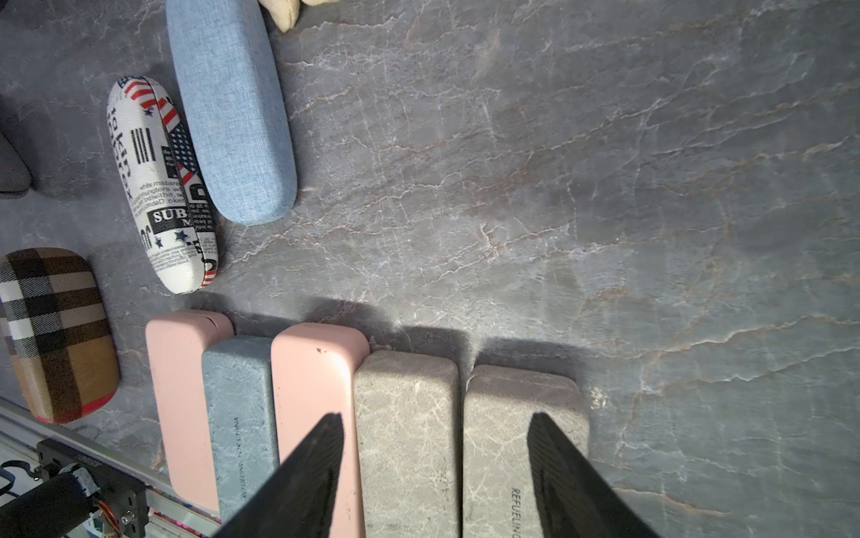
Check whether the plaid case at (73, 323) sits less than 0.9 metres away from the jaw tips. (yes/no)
Yes

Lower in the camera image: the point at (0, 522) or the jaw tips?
The point at (0, 522)

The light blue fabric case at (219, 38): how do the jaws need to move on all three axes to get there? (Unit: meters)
left by 0.132, up by 0.120, forward by 0.157

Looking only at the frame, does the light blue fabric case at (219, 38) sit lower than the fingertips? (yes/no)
No

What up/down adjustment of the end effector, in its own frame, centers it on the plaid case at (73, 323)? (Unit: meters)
down by 0.091

